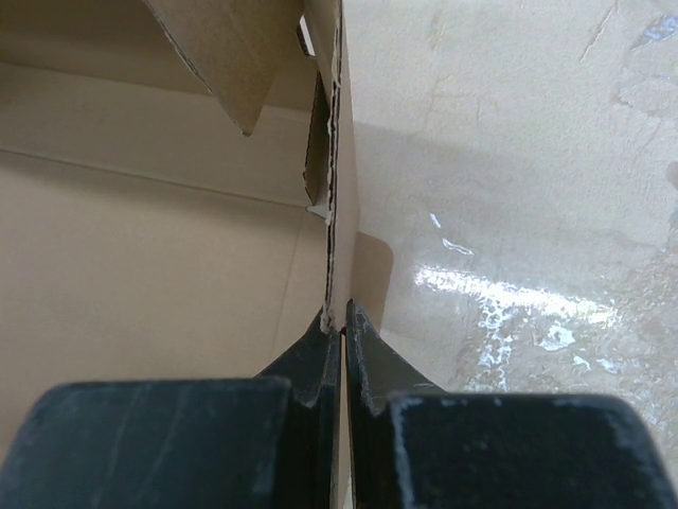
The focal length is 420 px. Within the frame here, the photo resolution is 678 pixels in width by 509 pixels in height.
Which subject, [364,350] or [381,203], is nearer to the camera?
[364,350]

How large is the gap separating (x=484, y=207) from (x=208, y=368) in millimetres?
184

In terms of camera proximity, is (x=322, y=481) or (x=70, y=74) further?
(x=70, y=74)

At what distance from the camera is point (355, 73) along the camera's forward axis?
0.26 metres

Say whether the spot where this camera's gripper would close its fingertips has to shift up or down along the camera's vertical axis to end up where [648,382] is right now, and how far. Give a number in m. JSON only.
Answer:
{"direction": "down", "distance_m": 0.042}

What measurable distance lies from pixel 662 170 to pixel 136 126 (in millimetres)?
317

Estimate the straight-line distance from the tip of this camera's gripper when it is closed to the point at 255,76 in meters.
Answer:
0.10

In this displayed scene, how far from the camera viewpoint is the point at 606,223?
0.709 ft

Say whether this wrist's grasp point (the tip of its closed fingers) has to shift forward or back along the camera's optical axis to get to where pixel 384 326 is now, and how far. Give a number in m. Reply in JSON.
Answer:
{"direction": "forward", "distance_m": 0.082}

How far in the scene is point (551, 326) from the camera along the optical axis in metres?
0.21

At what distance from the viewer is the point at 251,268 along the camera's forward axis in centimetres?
24.9

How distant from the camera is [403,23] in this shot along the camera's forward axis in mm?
253

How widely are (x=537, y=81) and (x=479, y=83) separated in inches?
1.25

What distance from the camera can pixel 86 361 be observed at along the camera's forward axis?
263mm

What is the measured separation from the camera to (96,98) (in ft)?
0.94

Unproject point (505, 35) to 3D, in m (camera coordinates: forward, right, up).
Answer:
(0.240, 0.092, 0.131)

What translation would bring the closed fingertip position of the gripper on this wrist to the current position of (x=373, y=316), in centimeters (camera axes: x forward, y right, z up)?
(8.4, 1.6, -1.3)

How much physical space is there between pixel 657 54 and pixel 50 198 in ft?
1.26

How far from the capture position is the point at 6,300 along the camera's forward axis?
28.1 cm

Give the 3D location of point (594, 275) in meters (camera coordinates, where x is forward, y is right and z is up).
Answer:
(0.214, 0.128, -0.007)

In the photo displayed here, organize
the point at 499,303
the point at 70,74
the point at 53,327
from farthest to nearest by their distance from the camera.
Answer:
the point at 70,74 > the point at 53,327 > the point at 499,303

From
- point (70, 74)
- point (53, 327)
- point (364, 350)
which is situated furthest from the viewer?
point (70, 74)

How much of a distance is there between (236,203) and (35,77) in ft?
0.61

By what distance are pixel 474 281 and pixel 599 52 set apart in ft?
0.48

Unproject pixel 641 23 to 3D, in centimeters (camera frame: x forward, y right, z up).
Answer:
(22.6, 16.1, 13.0)

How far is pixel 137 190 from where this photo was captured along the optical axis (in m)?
0.27

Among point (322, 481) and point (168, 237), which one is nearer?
point (322, 481)
